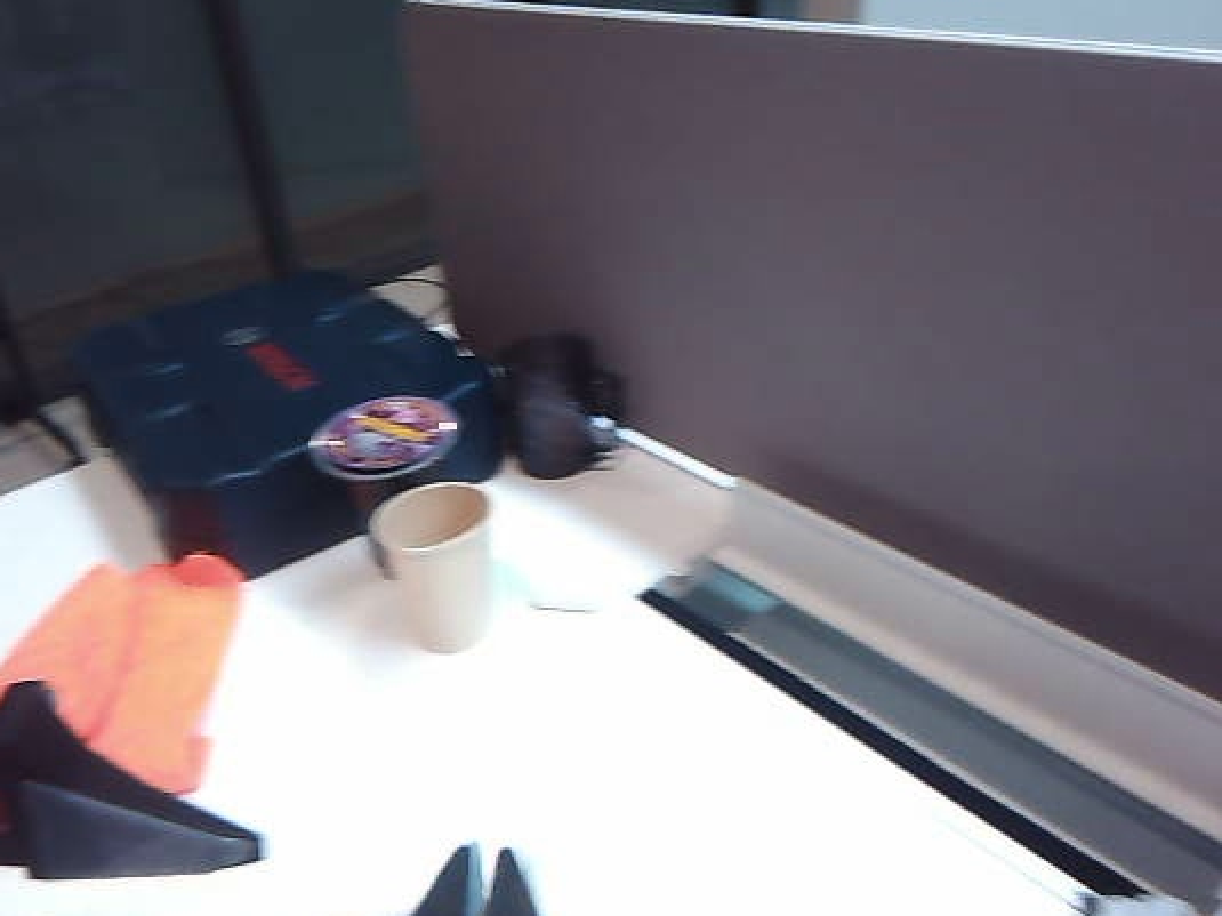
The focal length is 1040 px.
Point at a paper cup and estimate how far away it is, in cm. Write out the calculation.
Position in the image: (432, 531)
Opposite edges: (429, 485), (434, 650)
Span in pixels = √((434 - 429)² + (650 - 485)²) = 165 px
True span ≈ 10.7 cm
Depth = focal length · true span / span in pixels = 1040 · 10.7 / 165 = 67.4 cm
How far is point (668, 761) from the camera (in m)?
0.59
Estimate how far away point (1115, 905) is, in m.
0.35
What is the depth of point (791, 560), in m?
0.71
